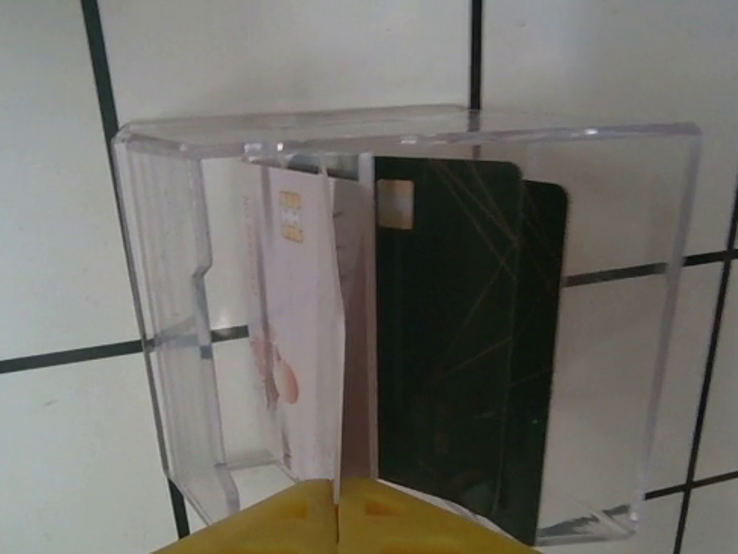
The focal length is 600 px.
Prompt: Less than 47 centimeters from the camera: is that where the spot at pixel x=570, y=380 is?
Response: yes

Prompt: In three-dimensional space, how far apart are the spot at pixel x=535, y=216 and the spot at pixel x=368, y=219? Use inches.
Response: 1.3 inches

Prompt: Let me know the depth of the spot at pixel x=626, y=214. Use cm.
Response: 20.4 centimeters

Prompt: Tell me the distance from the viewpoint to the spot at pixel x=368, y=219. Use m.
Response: 0.123 meters

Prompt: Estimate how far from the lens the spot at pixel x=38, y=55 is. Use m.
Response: 0.138 meters

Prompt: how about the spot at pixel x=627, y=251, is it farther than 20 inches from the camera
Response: no

